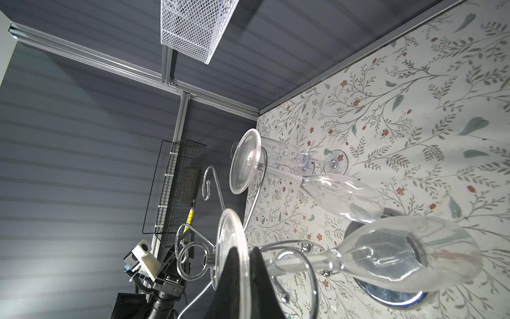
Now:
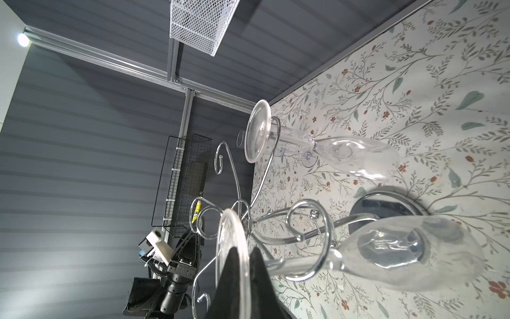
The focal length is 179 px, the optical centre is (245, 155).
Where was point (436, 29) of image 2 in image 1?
[440, 48]
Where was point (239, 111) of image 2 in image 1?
[236, 115]
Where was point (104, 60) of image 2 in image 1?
[94, 60]
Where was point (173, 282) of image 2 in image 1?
[159, 299]
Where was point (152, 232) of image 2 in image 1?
[138, 245]
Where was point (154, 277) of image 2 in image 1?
[139, 291]
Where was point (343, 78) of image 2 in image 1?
[342, 90]
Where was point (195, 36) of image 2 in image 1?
[187, 44]
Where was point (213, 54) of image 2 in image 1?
[207, 62]
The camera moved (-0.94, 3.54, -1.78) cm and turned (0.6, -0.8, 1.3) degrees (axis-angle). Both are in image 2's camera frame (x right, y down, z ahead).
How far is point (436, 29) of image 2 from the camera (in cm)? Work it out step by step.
Match in image 1: (440, 48)
Lens distortion: small, but non-square pixels can throw off triangulation
Depth by eye ≈ 33.0 cm
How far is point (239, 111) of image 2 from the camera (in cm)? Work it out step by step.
Match in image 1: (236, 115)
Lens distortion: small
Corrected for the turn = (236, 115) rotated by (-0.6, 0.8, -1.3) degrees = (238, 117)
Disparity in y = 117 - 111 = 6 px, too small to triangulate
Depth by eye ≈ 97.4 cm
